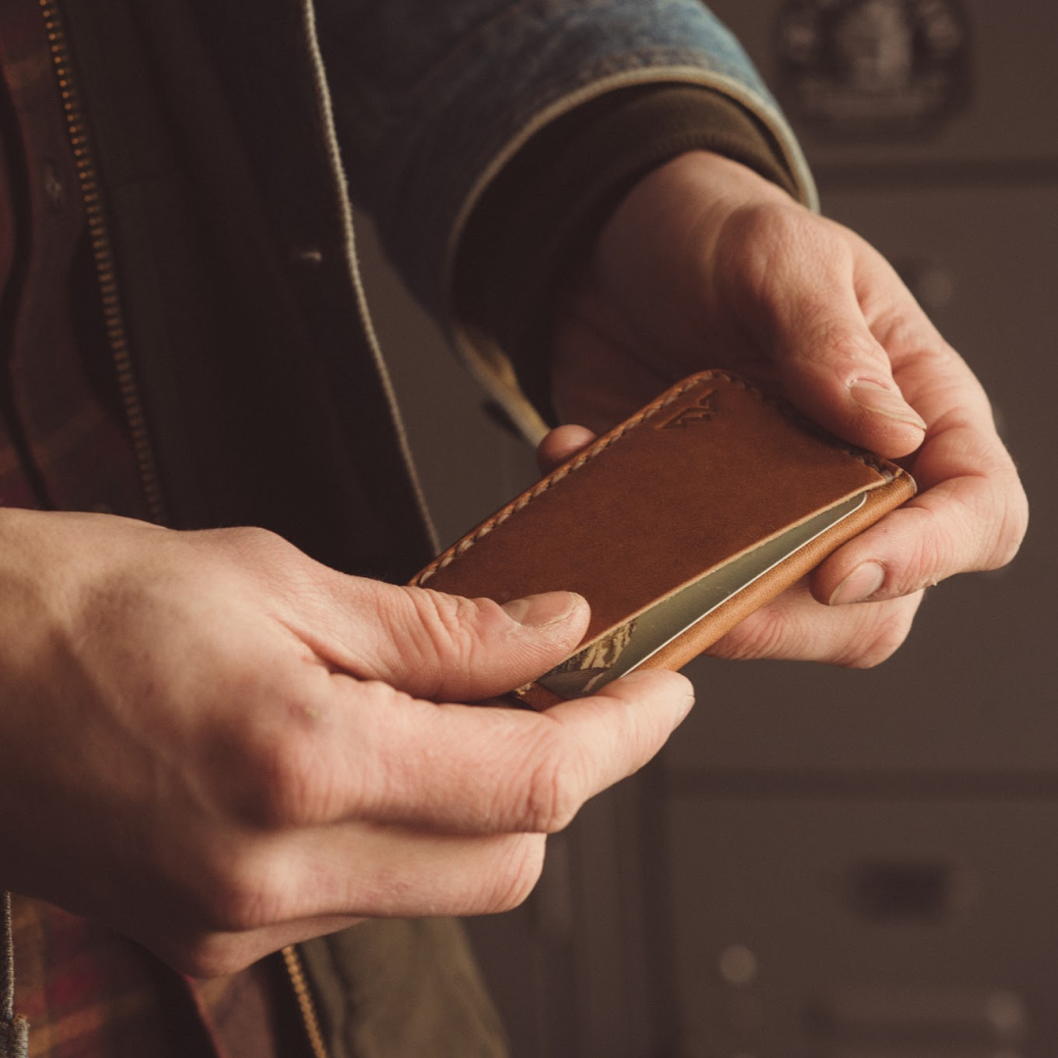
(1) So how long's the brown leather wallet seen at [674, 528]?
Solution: That's around 9.3 centimeters.
